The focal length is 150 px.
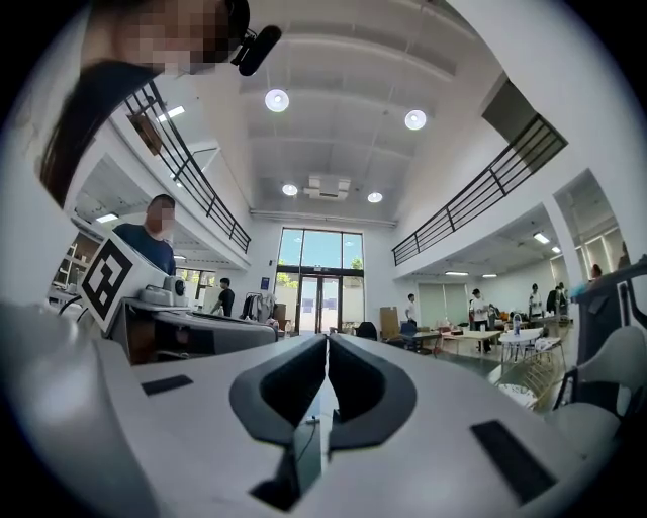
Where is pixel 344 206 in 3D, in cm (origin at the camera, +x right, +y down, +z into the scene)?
(78.1, -223.5, 632.7)

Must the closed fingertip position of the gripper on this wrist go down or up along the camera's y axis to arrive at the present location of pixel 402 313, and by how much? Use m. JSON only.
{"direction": "down", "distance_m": 2.033}

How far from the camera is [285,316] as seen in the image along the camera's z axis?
5.253 meters

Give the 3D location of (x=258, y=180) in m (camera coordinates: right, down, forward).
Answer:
(-2.708, -3.149, 5.456)

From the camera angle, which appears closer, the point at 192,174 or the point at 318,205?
the point at 192,174

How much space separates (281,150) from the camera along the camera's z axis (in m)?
4.412

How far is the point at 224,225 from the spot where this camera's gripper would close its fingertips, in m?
4.960

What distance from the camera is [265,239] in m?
5.854

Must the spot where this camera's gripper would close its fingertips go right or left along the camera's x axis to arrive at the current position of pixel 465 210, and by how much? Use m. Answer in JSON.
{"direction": "right", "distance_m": 3.347}

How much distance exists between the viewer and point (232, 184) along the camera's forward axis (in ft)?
13.738

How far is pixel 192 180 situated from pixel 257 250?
3.417 metres

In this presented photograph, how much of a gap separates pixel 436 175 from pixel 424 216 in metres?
1.316

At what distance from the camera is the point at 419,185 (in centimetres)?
450.8

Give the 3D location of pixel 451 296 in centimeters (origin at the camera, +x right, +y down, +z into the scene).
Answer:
(561.9, 169.3, 564.3)

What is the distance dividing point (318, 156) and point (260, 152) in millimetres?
2038

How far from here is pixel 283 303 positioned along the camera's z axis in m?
5.416

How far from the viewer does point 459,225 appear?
303.6 cm

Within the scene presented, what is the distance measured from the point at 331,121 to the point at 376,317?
21.817ft

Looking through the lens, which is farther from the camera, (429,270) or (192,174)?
(429,270)

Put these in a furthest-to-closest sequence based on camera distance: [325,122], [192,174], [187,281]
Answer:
[187,281] > [325,122] > [192,174]

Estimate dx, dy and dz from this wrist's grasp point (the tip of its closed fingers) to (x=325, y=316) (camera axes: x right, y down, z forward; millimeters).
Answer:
(-27, 2045, 5332)

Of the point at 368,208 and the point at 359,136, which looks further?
the point at 368,208

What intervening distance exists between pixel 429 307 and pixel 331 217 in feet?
17.974

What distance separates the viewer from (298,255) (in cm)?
596.3

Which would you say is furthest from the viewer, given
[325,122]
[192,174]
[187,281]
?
[187,281]

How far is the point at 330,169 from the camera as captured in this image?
16.791 feet

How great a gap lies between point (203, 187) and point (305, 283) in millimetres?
4461
